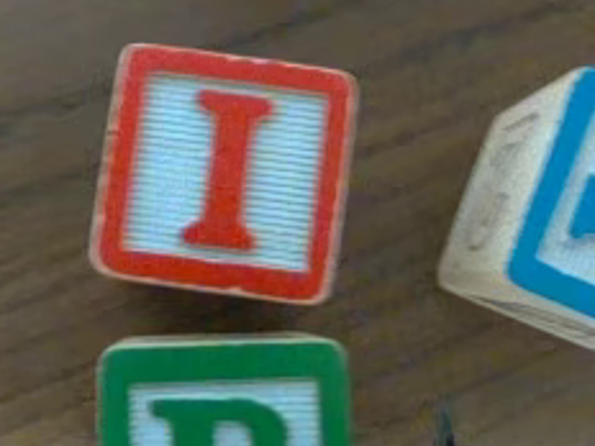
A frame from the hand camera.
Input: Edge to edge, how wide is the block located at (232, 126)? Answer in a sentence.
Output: A gripper closing on the block located at (232, 126) needs an opening of about 3 centimeters.
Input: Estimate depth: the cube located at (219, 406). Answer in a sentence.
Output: The camera's distance to the cube located at (219, 406) comes out to 10 centimeters.
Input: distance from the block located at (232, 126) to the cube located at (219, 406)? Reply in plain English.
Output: Straight-line distance, the block located at (232, 126) to the cube located at (219, 406): 3 centimeters.
